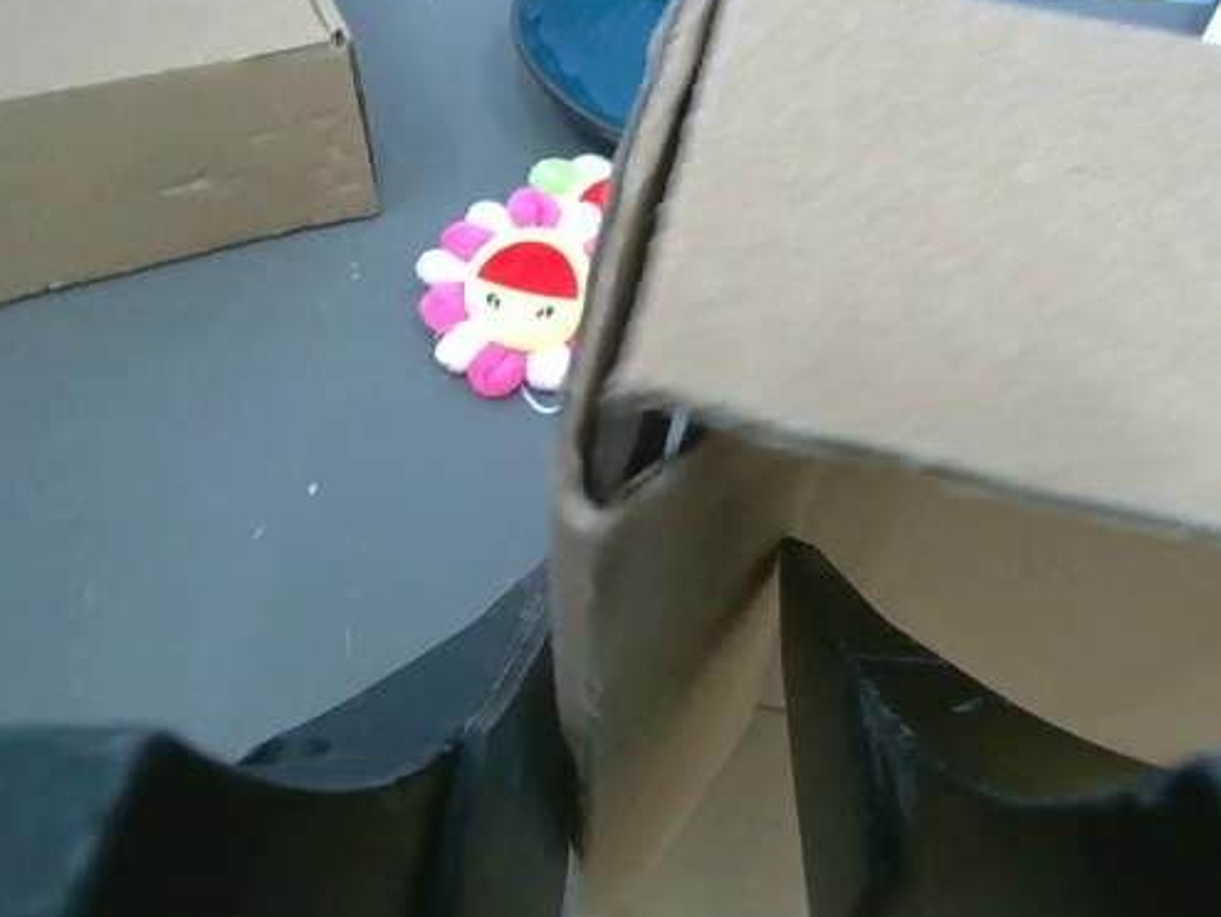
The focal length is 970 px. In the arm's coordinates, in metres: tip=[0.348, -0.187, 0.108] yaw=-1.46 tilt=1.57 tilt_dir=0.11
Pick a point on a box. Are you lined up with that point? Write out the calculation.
Box: at (114, 87)
Going straight down, the gripper lands at: (681, 565)
Offset right in the picture ≈ -0.155 m
Offset up in the picture ≈ 0.163 m
Picture right, in the arm's axes = (cos(yaw), sin(yaw)) = (cos(-1.46), sin(-1.46)) = (0.111, -0.994)
Picture up, in the arm's axes = (-sin(yaw), cos(yaw)) = (0.994, 0.111)
Move = offset right × picture right + offset up × picture up = -0.155 × (0.111, -0.994) + 0.163 × (0.994, 0.111) = (0.145, 0.172) m
New position = tip + move = (0.348, -0.187) + (0.145, 0.172) = (0.493, -0.015) m
Distance to move = √(0.145² + 0.172²) = 0.225 m
Lined up (within 0.02 m)? 0.225 ≥ 0.02, so no
